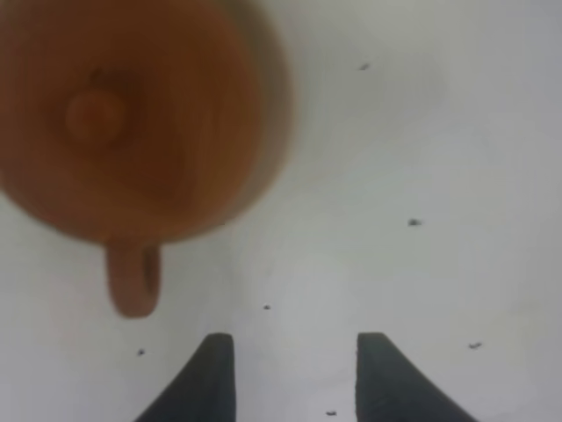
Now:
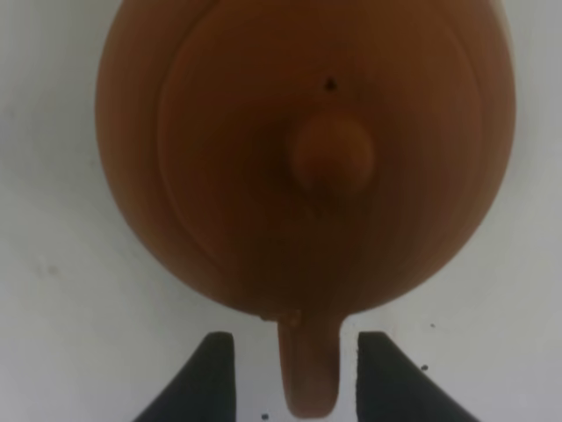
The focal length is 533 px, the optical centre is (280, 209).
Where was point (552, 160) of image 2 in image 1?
[349, 138]
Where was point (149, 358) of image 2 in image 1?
[55, 306]
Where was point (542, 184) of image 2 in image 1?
[344, 156]
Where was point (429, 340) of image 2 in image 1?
[276, 283]
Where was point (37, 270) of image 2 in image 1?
out of view
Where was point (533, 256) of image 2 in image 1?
[345, 213]
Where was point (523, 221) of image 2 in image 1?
[334, 186]
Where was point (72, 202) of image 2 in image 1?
out of view
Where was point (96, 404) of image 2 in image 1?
[13, 349]
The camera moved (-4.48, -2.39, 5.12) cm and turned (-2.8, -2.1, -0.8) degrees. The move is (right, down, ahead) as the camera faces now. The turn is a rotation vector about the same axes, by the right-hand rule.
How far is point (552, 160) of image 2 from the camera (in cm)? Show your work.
Match in image 1: (349, 138)
Lens distortion: small
Corrected for the turn = (349, 138) rotated by (2.8, 2.1, 0.8) degrees = (371, 112)
Parallax in x = 371 - 552 = -181 px
Pixels from centre = 371 - 280 = 91 px
Depth = (focal length × move right - pixels from centre × move ahead) / parallax = (533 × (-4.48) - 91 × 5.12) / (-181) = (-2387.84 - 465.92) / (-181) = -2853.76 / (-181) = 15.8 cm
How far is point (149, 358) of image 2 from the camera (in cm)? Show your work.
Match in image 1: (55, 306)
Lens distortion: small
Corrected for the turn = (55, 306) rotated by (2.8, 2.1, 0.8) degrees = (78, 275)
Parallax in y = 275 - 358 = -83 px
Pixels from centre = 275 - 209 = 66 px
Depth = (focal length × move down - pixels from centre × move ahead) / parallax = (533 × (-2.39) - 66 × 5.12) / (-83) = (-1273.87 - 337.92) / (-83) = -1611.79 / (-83) = 19.4 cm
